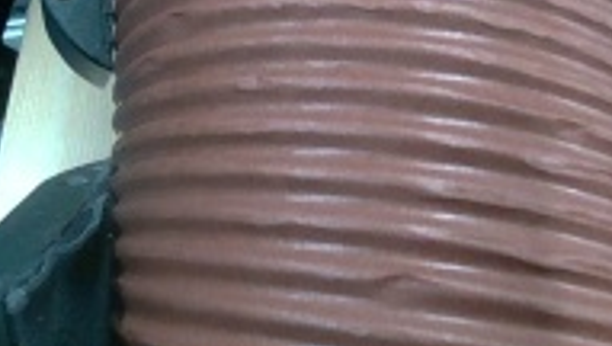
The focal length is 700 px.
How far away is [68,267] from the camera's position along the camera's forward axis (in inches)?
2.87

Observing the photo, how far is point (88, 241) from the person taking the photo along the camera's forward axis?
0.076 meters

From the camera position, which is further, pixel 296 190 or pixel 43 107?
pixel 43 107

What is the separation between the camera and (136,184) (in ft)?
0.249

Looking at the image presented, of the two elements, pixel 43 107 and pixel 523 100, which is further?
pixel 43 107

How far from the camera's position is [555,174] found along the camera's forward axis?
0.061 m

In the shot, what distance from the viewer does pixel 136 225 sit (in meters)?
0.075

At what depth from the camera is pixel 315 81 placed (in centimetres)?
6.3

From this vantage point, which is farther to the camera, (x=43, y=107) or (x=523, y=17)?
(x=43, y=107)

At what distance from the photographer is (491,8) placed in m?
0.063

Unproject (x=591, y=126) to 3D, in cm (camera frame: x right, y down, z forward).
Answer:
(2.7, -0.4, 6.4)

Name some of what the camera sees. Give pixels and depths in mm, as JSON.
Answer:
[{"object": "ribbed wall", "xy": [408, 100], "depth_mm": 61}]

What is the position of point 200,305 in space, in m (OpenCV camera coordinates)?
(-0.010, 0.012, 0.064)

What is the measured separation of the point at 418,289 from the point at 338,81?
2.0 centimetres

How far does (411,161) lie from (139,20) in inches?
1.45

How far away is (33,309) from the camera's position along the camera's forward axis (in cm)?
6.7

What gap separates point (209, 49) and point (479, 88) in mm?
26
